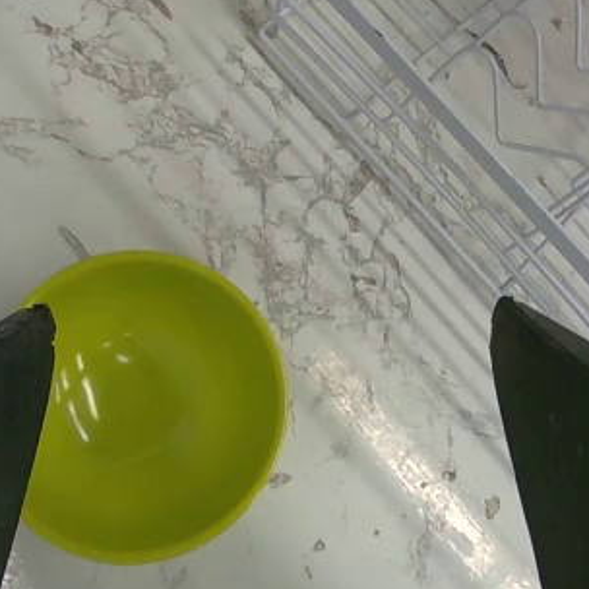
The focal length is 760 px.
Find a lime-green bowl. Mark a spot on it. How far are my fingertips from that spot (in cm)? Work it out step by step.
Where the fingertips would meet: pixel (270, 322), depth ≈ 14.9 cm
Lime-green bowl: pixel (161, 436), depth ≈ 31.8 cm
Forward = object depth − fingertip depth = 31.8 − 14.9 = 16.9 cm
Right of the fingertips ≈ -4.7 cm
Down from the fingertips ≈ 6.9 cm
Distance = √(forward² + right² + down²) = √(16.9² + (-4.7)² + 6.9²) = 18.8 cm
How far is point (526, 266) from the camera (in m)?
0.395
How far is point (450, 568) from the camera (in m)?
0.343
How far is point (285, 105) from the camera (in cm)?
38.8
